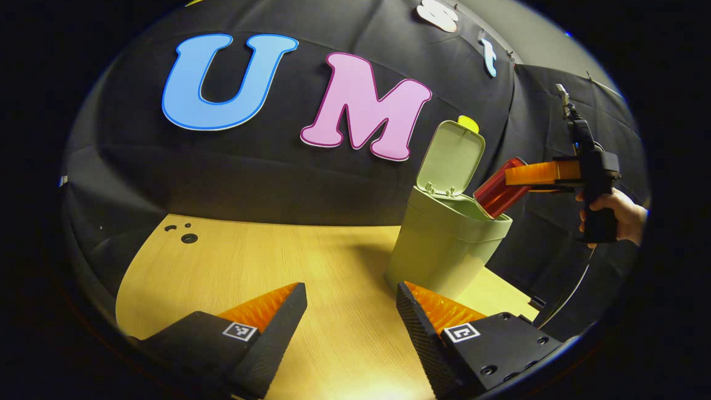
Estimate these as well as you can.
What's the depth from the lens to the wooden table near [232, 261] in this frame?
0.396 m
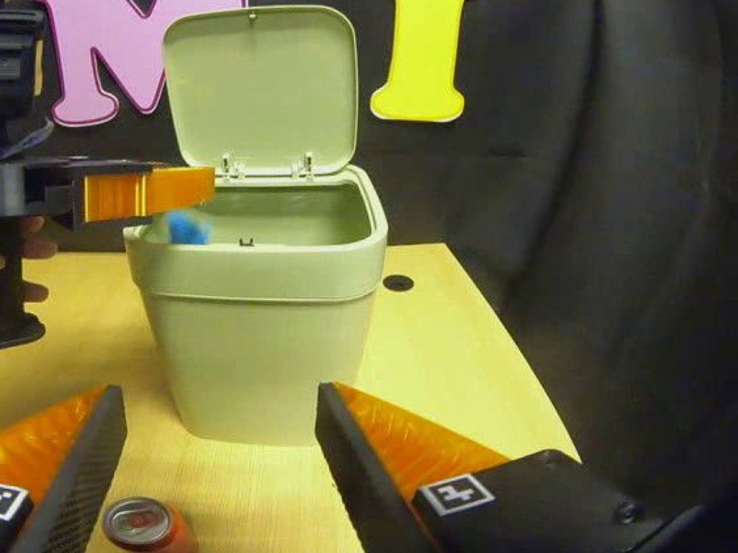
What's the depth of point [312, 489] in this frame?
0.375 m
